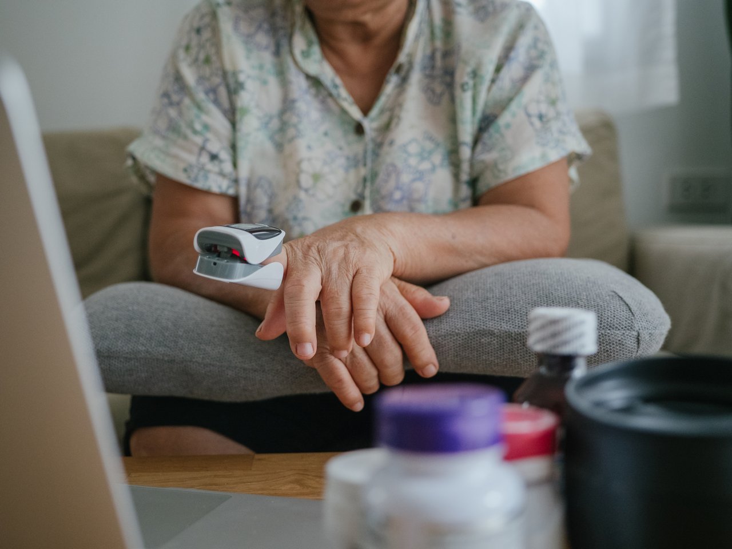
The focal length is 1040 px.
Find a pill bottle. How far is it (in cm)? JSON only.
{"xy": [557, 353], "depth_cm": 50.4}
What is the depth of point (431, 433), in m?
0.395
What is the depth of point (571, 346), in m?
0.496
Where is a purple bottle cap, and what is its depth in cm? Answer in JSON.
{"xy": [440, 417], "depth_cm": 39.4}
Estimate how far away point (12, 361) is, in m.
0.467
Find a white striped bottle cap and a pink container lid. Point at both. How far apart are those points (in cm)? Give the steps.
White striped bottle cap: pixel (563, 331), depth ≈ 49.5 cm
Pink container lid: pixel (528, 431), depth ≈ 46.2 cm
Difference in the image plane ≈ 4.8 cm
Depth difference = 49.5 - 46.2 = 3.3 cm
Distance = √(difference in the image plane² + depth difference²) = √(4.8² + 3.3²) = 5.8 cm
